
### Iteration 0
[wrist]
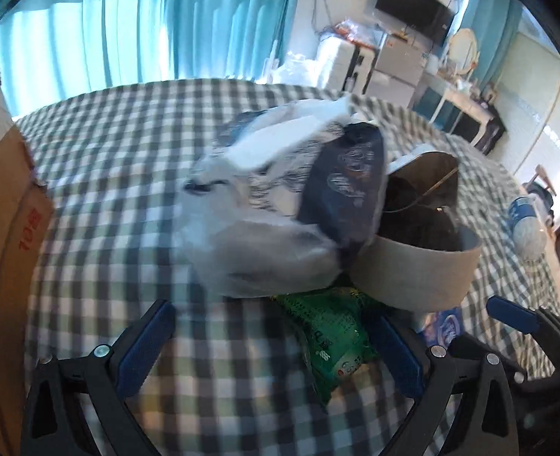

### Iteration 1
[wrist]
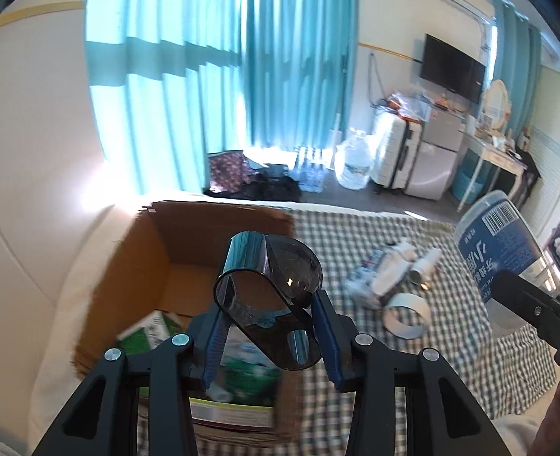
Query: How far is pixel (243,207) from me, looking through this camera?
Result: Pixel (243,207) sits about 30.4 cm away.
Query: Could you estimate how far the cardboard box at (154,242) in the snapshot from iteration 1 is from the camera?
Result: About 32.8 cm from the camera.
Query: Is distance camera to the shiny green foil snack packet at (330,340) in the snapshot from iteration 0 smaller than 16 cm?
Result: yes
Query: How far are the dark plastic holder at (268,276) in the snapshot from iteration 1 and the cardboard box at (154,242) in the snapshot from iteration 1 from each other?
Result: My estimate is 30.0 cm.
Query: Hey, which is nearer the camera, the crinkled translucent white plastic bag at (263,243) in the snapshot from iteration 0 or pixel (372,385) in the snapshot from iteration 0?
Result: The nearer one is the crinkled translucent white plastic bag at (263,243) in the snapshot from iteration 0.
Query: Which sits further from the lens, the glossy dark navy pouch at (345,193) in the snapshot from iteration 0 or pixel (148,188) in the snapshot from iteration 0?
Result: Pixel (148,188) in the snapshot from iteration 0 is farther.
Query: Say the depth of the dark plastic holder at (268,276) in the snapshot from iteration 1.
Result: Somewhere near 9.6 cm.
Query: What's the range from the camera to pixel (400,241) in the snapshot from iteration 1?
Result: The camera is 47.5 cm from pixel (400,241) in the snapshot from iteration 1.
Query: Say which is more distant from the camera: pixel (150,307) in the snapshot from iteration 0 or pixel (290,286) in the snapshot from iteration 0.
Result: Pixel (150,307) in the snapshot from iteration 0 is farther.
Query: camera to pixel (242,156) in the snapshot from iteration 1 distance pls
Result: It's roughly 166.2 cm from the lens.
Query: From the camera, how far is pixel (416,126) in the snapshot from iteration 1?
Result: That's 136.0 cm.
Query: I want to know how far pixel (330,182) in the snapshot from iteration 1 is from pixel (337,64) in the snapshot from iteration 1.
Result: About 101.8 cm apart.
